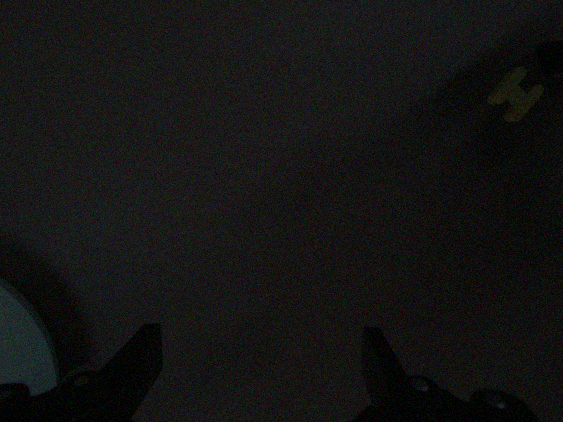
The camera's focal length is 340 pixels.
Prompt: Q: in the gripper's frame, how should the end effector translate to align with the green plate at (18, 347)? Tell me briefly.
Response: The move is 0.186 m left and 0.043 m down.

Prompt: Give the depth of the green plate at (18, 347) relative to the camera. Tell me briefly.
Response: Depth: 0.250 m.

